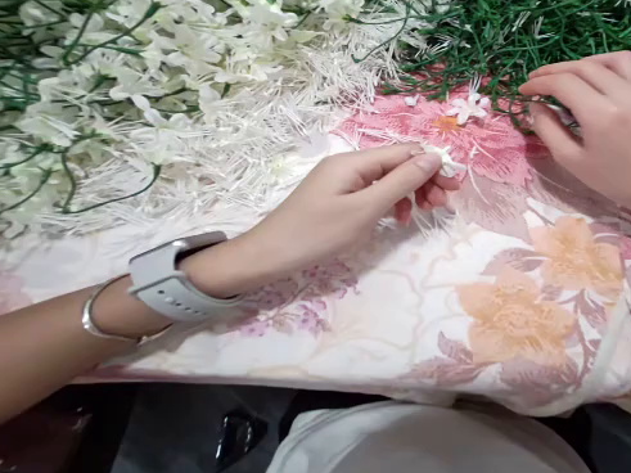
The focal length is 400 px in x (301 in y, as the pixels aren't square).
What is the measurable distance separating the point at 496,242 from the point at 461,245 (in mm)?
22

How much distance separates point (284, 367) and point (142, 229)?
0.143 metres

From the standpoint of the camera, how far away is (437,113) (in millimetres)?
274

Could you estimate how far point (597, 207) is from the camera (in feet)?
0.760

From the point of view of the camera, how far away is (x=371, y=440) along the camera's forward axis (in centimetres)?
38.3

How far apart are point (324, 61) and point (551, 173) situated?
193 millimetres

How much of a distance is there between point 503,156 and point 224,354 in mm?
235

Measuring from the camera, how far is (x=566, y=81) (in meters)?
0.180

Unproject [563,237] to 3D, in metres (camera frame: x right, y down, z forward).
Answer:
(0.155, 0.004, 0.233)

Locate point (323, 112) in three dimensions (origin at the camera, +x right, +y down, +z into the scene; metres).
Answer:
(0.004, -0.120, 0.288)

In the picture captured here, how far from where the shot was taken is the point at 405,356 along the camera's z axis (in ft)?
0.800

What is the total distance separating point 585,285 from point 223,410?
54.5 centimetres

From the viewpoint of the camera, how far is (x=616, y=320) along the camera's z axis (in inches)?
8.54

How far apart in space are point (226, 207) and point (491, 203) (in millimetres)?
177

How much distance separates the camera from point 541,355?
22.4 centimetres

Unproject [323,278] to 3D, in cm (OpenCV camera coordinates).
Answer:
(0.7, 3.2, 26.6)

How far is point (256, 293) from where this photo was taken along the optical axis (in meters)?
0.272

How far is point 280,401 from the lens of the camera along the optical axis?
65.6 centimetres
